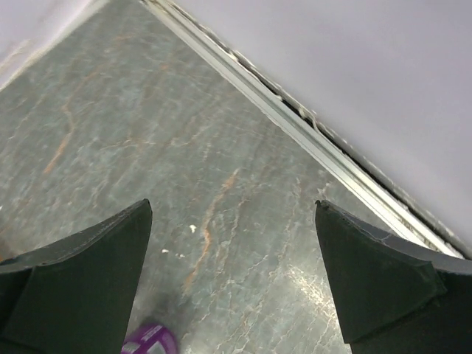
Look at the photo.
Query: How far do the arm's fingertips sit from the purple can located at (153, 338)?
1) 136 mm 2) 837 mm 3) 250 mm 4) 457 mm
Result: 3
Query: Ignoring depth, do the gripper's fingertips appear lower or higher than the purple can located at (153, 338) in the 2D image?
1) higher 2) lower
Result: 1
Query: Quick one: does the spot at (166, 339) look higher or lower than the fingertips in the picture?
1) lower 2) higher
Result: 1
